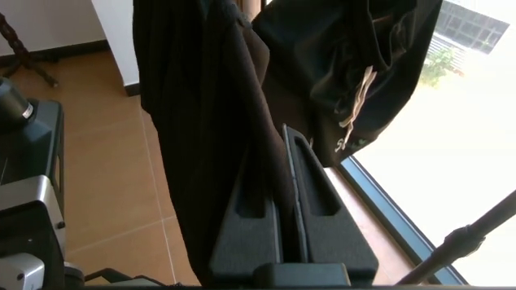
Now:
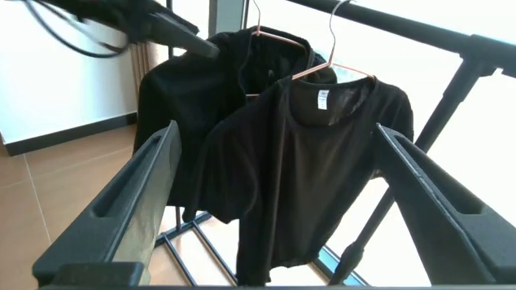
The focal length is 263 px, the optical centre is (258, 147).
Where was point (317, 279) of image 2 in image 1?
[396, 259]
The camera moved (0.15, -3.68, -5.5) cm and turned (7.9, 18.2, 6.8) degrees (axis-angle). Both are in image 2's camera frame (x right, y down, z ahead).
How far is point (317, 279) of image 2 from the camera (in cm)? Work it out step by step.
Match in image 1: (396, 259)
Lens distortion: small
Without the rotation = (396, 259) rotated by (-7.9, -18.2, -6.8) degrees = (320, 277)
Disparity in x = 320 − 317 = 3 px, too small to triangulate
Estimated depth ≈ 123.8 cm
